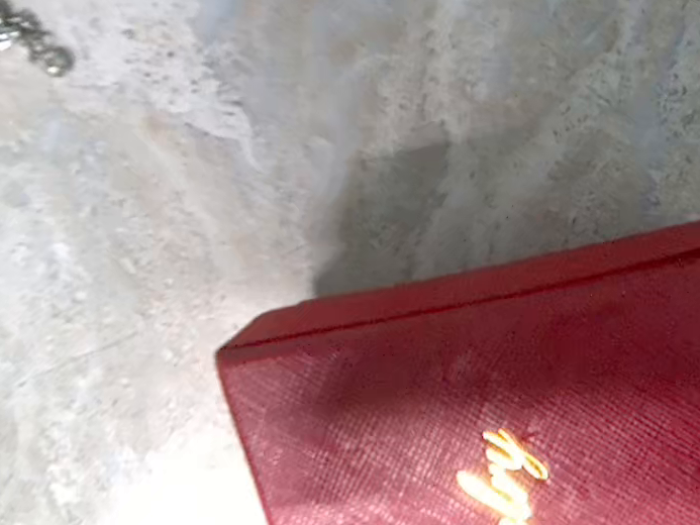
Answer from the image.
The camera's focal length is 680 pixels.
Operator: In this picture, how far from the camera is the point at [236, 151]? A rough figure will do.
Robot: about 15 cm
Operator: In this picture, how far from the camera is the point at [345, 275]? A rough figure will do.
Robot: about 15 cm
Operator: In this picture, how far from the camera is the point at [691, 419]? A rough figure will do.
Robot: about 10 cm
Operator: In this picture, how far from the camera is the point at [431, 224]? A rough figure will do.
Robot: about 14 cm
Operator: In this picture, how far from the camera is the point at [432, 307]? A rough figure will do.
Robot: about 11 cm
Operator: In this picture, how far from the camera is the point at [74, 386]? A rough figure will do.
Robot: about 17 cm
